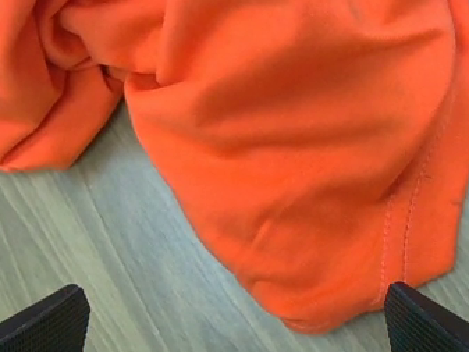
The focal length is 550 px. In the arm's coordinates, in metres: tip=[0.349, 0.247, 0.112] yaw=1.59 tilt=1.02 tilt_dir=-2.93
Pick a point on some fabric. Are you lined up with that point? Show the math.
Fabric: at (285, 35)
Spot straight below the gripper: (299, 294)
Gap right in the picture ~ 0.009 m (measured parallel to the ground, though from here the point appears left of the landing spot)
Gap up in the picture ~ 0.086 m
Picture right, in the arm's axes = (cos(yaw), sin(yaw)) = (cos(1.59), sin(1.59)) = (-0.019, 1.000)
Picture up, in the arm's axes = (-sin(yaw), cos(yaw)) = (-1.000, -0.019)
Move = gap right * picture right + gap up * picture up = 0.009 * (-0.019, 1.000) + 0.086 * (-1.000, -0.019) = (-0.086, 0.007) m
Target = tip + move = (0.349, 0.247) + (-0.086, 0.007) = (0.263, 0.254) m
Distance to move = sqrt((-0.086)**2 + 0.007**2) = 0.086 m
Lined up (within 0.02 m)? 0.086 >= 0.02, so no
